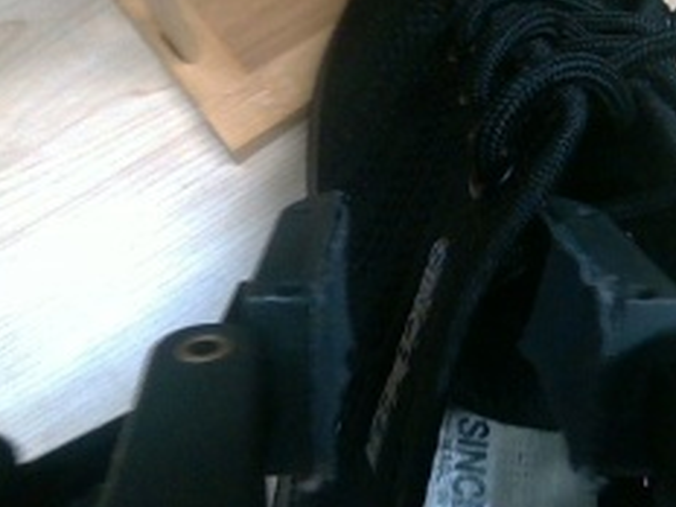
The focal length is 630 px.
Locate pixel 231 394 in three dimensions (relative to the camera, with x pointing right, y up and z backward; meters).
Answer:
(-0.011, -0.015, -0.067)

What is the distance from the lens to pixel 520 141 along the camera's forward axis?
0.341 feet

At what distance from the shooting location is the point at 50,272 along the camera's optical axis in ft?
0.676

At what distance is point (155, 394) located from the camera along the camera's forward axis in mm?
67

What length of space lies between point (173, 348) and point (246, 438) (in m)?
0.019

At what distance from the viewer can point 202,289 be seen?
7.97 inches

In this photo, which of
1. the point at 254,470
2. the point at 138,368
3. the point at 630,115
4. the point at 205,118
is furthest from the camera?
the point at 205,118

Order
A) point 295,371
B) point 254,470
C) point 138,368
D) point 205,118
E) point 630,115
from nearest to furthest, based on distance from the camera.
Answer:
point 254,470 → point 295,371 → point 630,115 → point 138,368 → point 205,118

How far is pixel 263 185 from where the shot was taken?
0.695 ft

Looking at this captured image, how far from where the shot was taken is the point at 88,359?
198mm

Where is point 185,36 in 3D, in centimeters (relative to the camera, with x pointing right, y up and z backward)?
(-4.9, 7.0, -20.4)

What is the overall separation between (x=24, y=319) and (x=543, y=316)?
0.551 ft

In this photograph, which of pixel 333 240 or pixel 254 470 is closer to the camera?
pixel 254 470

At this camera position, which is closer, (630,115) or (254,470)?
(254,470)

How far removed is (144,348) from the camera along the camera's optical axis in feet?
0.650

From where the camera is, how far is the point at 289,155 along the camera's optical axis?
0.703 feet

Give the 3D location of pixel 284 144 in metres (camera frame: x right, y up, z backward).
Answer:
(-0.018, 0.037, -0.215)

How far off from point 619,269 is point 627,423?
1.9 centimetres

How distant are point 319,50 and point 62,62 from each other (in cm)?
9.2

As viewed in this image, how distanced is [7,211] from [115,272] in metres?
0.043

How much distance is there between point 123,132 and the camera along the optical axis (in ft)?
0.719

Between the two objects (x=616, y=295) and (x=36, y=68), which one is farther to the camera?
(x=36, y=68)

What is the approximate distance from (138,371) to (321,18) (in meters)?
0.133
